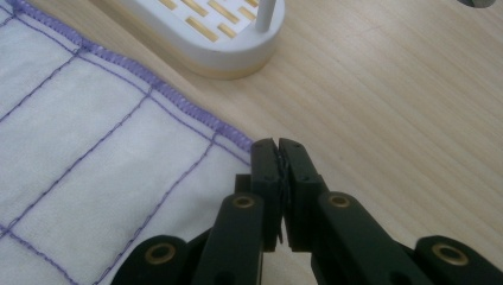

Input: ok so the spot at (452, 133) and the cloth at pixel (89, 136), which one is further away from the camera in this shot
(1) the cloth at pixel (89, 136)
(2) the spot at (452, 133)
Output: 2
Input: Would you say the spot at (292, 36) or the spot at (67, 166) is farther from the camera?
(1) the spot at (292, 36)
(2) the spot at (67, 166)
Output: 1
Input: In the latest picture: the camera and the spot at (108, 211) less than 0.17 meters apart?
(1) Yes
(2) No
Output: 1
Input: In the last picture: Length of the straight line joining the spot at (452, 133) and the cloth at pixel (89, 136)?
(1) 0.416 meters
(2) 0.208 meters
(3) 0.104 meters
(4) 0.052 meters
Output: 2
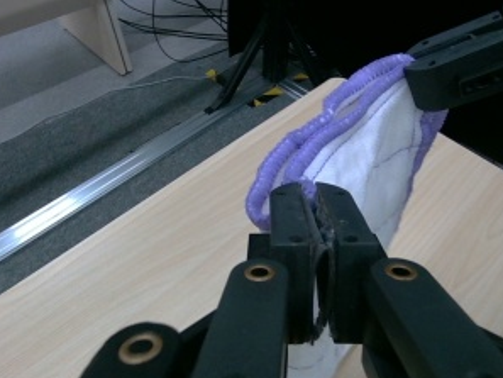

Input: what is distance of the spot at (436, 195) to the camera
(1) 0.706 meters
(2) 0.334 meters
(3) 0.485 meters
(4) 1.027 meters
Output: 3
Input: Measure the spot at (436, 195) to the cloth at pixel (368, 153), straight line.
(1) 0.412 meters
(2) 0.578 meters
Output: 1
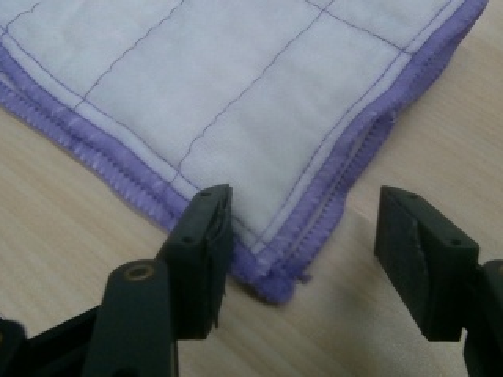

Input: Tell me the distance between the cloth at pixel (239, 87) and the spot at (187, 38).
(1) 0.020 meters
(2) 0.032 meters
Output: 2
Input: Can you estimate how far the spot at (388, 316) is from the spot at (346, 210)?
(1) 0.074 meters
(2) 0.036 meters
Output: 2
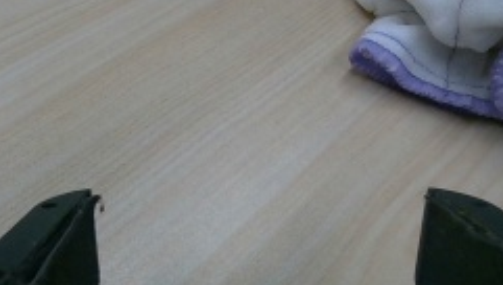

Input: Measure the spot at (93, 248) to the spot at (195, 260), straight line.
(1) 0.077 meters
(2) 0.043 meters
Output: 2
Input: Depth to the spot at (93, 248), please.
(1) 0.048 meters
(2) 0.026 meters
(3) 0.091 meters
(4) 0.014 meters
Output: 3
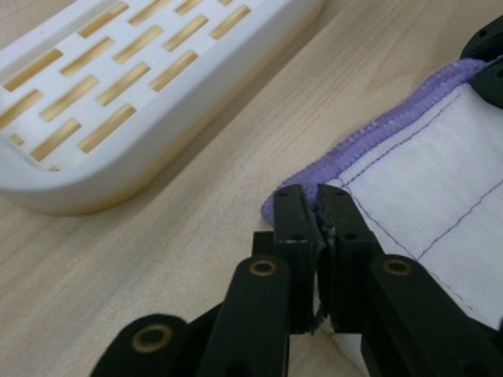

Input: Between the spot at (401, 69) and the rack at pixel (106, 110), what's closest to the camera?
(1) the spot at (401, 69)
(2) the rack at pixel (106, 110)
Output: 2
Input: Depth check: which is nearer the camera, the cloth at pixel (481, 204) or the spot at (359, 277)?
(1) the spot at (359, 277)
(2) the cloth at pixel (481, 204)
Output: 1
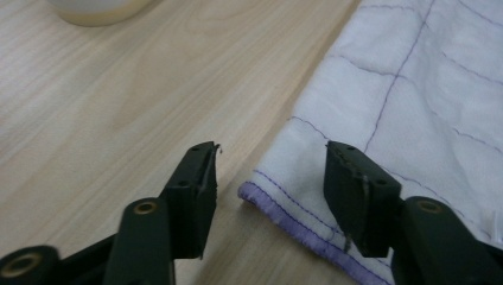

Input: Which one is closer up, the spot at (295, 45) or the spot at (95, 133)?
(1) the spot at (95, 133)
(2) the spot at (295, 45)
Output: 1
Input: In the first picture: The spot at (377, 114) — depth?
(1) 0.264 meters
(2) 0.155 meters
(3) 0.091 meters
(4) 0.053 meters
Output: 2
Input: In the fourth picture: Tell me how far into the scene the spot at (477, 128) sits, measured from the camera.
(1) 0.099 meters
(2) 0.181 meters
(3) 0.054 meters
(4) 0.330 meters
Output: 2
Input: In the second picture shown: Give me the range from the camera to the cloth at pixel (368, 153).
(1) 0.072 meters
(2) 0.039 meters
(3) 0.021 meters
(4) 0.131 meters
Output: 4
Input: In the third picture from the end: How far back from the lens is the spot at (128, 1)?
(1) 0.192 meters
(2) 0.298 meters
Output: 1
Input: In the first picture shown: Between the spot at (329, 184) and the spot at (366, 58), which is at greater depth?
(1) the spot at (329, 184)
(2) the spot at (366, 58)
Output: 2
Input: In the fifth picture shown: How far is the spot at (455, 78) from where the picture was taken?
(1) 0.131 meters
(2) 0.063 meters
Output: 1
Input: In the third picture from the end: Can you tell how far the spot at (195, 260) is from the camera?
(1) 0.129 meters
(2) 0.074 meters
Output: 1
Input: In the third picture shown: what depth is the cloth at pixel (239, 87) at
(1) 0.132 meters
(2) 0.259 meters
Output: 1
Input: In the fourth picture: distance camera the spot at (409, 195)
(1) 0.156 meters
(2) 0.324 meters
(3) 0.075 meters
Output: 1
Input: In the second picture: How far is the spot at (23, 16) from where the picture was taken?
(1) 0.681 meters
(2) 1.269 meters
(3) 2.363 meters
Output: 2
